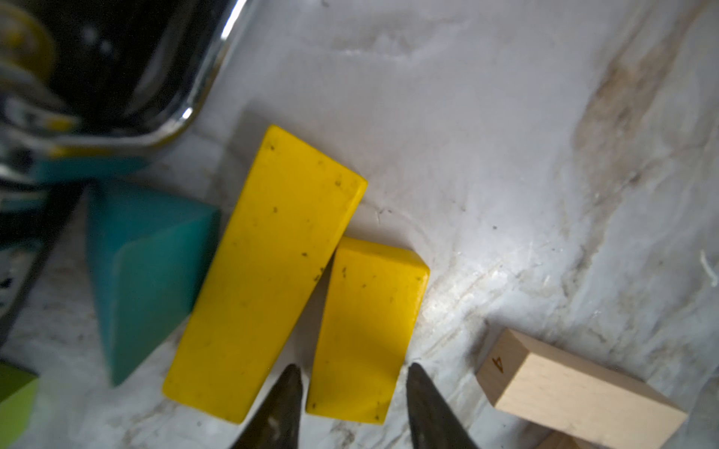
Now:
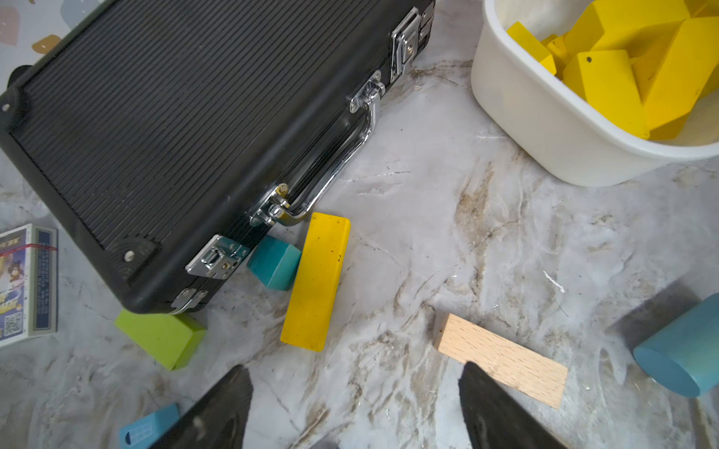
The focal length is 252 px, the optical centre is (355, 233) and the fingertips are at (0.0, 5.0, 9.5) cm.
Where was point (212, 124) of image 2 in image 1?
out of view
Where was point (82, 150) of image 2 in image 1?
out of view
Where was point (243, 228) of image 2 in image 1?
out of view
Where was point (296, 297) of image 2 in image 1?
[199, 330]
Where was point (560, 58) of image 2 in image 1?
out of view
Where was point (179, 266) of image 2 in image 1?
out of view
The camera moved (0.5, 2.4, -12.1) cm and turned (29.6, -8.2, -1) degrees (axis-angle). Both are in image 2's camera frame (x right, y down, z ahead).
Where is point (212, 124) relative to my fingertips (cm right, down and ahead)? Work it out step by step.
Same point in image 1: out of view, so can't triangulate
Estimated depth ≈ 16.2 cm
Right of the camera ≈ -9.2 cm
Down from the camera ≈ -6.6 cm
From the fingertips = (right, down, depth) - fingertips = (-9.2, -6.6, 16.2) - (0.0, 5.0, 9.5) = (-9.2, -11.6, 6.7) cm
Is that point where the fingertips would close? no
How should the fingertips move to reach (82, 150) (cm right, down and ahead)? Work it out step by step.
Same point in image 1: out of view, so can't triangulate
Estimated depth ≈ 16.8 cm
Right of the camera ≈ -18.2 cm
Down from the camera ≈ -5.2 cm
From the fingertips = (right, down, depth) - fingertips = (-18.2, -5.2, 16.8) - (0.0, 5.0, 9.5) = (-18.2, -10.2, 7.3) cm
Is that point where the fingertips would close? no
